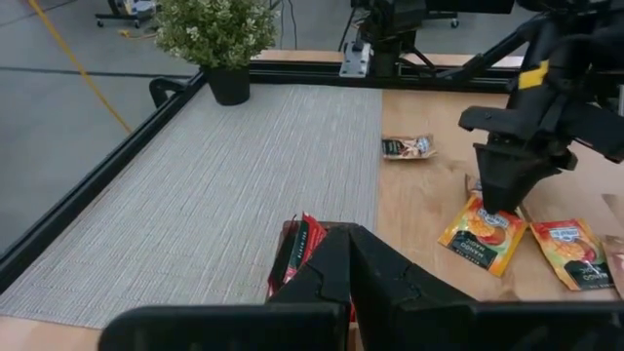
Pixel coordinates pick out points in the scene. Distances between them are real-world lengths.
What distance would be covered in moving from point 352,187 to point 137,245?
0.259 meters

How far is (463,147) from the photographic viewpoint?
0.452 metres

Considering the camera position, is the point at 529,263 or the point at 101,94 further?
the point at 101,94

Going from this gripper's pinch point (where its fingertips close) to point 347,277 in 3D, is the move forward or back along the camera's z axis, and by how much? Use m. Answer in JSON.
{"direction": "back", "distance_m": 0.039}

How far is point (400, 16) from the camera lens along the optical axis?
51.1 cm

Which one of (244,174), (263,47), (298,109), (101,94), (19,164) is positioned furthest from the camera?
(101,94)

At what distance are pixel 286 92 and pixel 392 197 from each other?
0.322 metres

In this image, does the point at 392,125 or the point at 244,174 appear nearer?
the point at 244,174

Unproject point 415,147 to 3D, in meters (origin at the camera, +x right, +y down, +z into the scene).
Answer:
(0.144, -0.043, 0.447)

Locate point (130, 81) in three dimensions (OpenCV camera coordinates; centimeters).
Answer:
(-156.6, -82.4, 266.0)

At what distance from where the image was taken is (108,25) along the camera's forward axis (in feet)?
12.719

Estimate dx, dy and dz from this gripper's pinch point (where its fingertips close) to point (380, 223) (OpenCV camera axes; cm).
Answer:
(6.5, 3.2, 24.7)

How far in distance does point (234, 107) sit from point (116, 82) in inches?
105.69

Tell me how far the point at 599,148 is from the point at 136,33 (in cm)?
428.8

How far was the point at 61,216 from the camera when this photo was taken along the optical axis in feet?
1.218

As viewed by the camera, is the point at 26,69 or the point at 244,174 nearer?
the point at 244,174

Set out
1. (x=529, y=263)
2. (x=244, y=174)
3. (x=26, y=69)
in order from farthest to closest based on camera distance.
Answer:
(x=26, y=69)
(x=244, y=174)
(x=529, y=263)

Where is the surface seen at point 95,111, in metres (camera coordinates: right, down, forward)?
(-1.621, -0.493, 2.311)

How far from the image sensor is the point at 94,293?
1.012 feet

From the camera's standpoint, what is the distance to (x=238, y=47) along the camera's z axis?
1.518ft

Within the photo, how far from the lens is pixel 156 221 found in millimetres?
375

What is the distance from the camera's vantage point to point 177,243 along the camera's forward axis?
1.149 ft

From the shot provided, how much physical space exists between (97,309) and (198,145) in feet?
0.850

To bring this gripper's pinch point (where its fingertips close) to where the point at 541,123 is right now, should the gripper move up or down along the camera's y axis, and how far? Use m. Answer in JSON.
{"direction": "up", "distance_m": 0.070}

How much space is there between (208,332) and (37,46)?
4.776 metres

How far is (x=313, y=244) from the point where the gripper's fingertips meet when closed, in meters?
0.135

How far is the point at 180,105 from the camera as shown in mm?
576
